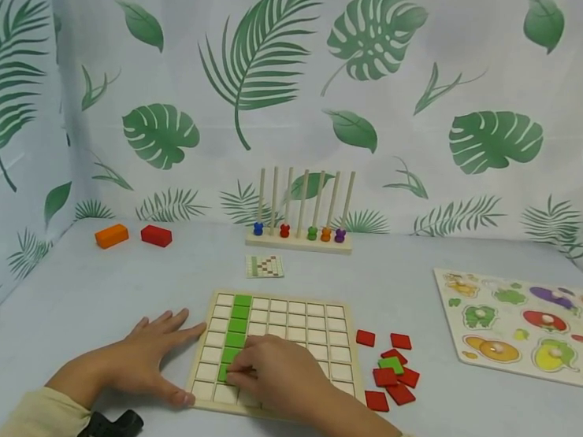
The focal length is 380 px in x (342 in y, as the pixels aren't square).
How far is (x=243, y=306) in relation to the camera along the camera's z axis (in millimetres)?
606

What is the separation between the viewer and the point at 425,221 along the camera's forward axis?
0.838 metres

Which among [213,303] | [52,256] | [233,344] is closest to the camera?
[233,344]

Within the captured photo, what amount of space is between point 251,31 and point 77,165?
445mm

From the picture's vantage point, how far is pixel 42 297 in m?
0.579

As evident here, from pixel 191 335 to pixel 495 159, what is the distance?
24.50 inches

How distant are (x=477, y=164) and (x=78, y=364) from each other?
739 mm

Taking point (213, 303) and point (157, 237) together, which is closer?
point (213, 303)

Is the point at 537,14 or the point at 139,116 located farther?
the point at 139,116

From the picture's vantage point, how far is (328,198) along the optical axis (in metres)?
0.752

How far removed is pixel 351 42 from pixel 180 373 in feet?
1.919

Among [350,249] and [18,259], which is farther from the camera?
[350,249]

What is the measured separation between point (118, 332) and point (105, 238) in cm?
25.2

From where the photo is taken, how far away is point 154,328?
1.717 ft

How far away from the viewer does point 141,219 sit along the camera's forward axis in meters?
0.809

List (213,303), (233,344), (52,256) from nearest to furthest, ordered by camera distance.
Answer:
(233,344) < (213,303) < (52,256)

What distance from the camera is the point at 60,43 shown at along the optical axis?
0.589 m

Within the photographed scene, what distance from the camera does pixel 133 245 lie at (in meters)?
0.726

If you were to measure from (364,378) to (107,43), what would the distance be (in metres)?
0.676

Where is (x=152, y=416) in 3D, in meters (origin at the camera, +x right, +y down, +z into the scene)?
(-0.162, 0.257, 0.426)

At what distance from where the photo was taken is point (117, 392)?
0.428 meters

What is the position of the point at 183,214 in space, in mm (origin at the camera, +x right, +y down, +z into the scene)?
(-235, -10, 806)

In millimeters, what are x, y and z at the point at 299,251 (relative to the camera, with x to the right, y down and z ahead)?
(13, 73, 760)
